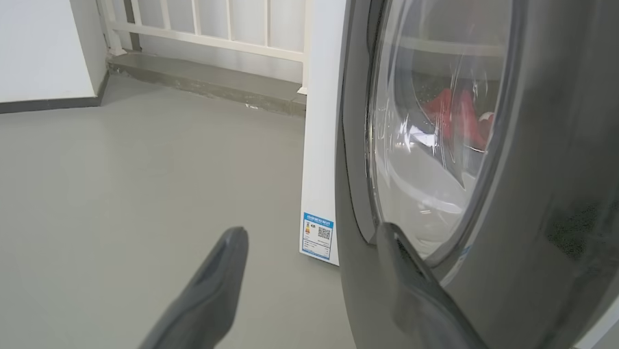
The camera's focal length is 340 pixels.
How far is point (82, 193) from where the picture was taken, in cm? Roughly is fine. 87 centimetres.
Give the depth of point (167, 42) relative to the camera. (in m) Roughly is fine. 1.44 metres.
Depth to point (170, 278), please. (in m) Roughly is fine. 0.66 metres.
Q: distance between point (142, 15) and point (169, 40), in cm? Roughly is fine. 14 centimetres.
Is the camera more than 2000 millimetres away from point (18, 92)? Nope.
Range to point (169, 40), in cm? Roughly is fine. 143 centimetres.
